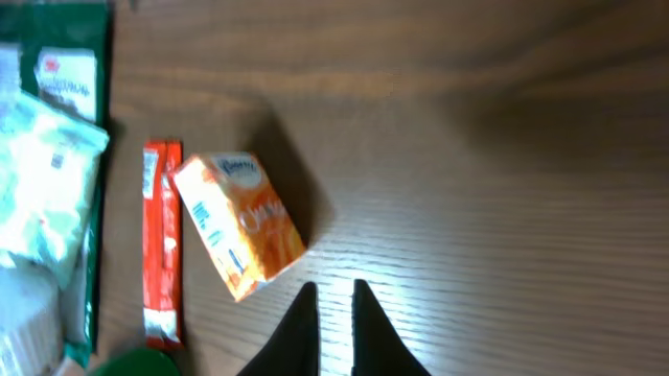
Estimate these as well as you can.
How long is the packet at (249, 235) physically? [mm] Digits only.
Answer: 72
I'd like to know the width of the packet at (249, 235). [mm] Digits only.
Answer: 50
